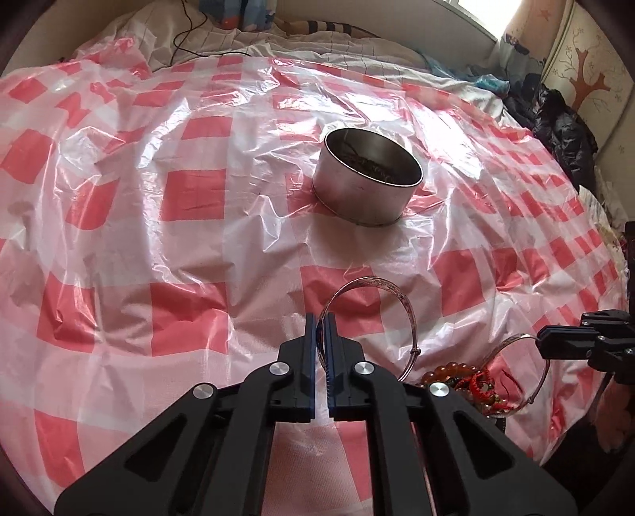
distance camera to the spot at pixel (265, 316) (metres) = 0.158
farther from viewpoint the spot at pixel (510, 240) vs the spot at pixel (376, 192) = spot at pixel (510, 240)
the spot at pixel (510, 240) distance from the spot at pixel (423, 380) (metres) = 0.234
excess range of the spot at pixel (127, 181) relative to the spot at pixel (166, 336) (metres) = 0.033
